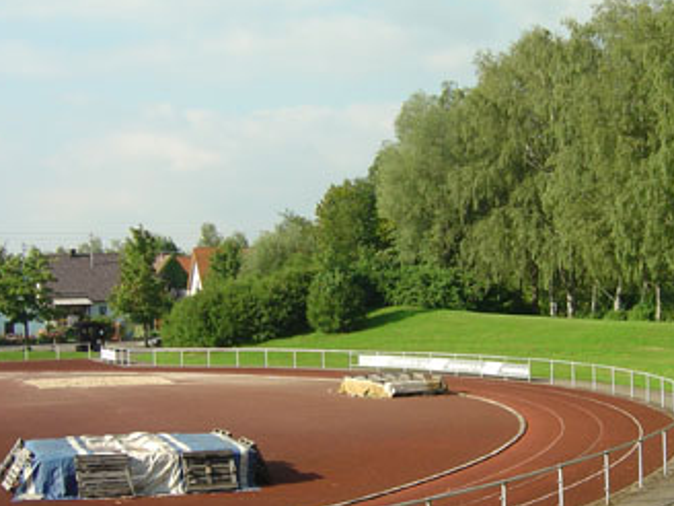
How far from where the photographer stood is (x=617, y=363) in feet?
150

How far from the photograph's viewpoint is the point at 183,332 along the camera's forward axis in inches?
2710

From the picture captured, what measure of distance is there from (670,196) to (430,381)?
19.7m

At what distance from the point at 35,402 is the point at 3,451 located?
12746 millimetres

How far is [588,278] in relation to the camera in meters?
62.3

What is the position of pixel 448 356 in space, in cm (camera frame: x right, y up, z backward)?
(568, -526, -5044)

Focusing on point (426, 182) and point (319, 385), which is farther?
point (426, 182)

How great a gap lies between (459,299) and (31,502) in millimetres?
49949

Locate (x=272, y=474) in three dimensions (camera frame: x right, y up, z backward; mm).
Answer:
(-1545, -5301, -24066)

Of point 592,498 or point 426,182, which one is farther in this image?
point 426,182

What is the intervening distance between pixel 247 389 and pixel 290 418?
10.6 meters

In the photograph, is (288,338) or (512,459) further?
(288,338)

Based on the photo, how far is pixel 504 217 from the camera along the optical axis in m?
65.9

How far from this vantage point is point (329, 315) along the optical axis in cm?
6817

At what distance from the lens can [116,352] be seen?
209 ft

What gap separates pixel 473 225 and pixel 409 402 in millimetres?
31983

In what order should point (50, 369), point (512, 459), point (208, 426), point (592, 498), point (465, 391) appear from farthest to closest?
1. point (50, 369)
2. point (465, 391)
3. point (208, 426)
4. point (512, 459)
5. point (592, 498)

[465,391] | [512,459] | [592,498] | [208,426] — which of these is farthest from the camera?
[465,391]

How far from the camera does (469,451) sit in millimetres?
26628

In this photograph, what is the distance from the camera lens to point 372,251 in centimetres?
7874

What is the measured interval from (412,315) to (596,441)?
40801 millimetres

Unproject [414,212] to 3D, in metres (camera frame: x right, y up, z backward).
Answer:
(5.45, 2.82, -70.68)

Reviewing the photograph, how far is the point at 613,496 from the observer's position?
64.8ft
